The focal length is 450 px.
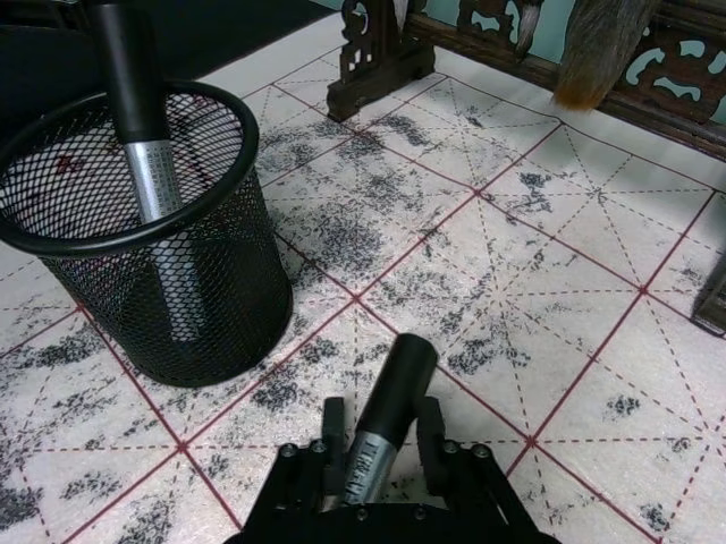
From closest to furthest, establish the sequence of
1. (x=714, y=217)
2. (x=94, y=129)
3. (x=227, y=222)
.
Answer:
(x=227, y=222) → (x=94, y=129) → (x=714, y=217)

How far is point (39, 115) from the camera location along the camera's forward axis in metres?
0.338

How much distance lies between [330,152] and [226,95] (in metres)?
0.136

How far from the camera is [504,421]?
7.25 inches

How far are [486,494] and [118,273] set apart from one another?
12.8 cm

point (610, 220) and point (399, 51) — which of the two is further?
point (399, 51)

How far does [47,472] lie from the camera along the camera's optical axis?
0.176 metres

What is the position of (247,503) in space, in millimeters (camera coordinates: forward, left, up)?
(169, 43, -88)

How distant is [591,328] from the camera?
208 mm

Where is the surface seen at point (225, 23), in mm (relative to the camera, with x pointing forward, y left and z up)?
(434, 132, 244)

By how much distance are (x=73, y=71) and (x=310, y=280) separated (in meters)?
0.309

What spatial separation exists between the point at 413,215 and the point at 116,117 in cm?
15.5

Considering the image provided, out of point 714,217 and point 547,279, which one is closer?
point 547,279

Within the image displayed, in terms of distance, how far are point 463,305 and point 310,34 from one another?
31.5 cm

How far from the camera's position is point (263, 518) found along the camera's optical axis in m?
0.116

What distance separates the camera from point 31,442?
18.4 centimetres

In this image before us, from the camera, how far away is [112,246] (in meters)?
0.121

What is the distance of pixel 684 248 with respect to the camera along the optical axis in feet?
0.766

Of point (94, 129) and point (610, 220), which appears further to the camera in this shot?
point (610, 220)

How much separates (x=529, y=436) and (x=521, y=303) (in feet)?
0.214

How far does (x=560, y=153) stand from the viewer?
286 millimetres

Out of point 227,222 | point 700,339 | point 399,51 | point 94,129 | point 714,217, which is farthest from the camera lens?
point 399,51

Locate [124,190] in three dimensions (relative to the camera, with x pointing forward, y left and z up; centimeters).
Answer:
(20.0, 10.6, 3.7)
